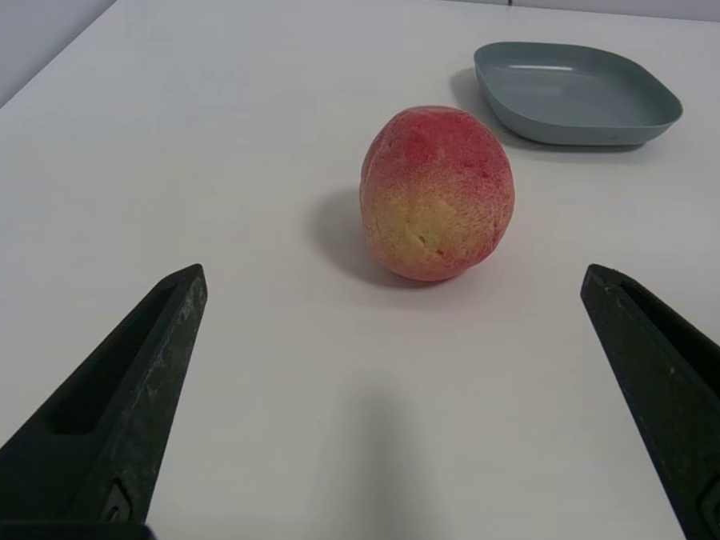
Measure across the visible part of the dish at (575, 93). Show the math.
Physical size ≈ 14.1 cm
Opposite edges: (480, 90), (680, 101)
Size in the image = √((680 - 480)² + (101 - 90)²) = 200 px
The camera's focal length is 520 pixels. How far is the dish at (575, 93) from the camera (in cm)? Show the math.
Distance = focal length × physical size / size in the image = 520 × 14.1 / 200 = 36.7 cm
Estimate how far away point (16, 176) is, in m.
0.29
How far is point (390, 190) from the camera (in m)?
0.21
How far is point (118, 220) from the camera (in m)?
0.27
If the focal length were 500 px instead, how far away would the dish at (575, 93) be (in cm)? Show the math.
Distance = focal length × physical size / size in the image = 500 × 14.1 / 200 = 35.2 cm
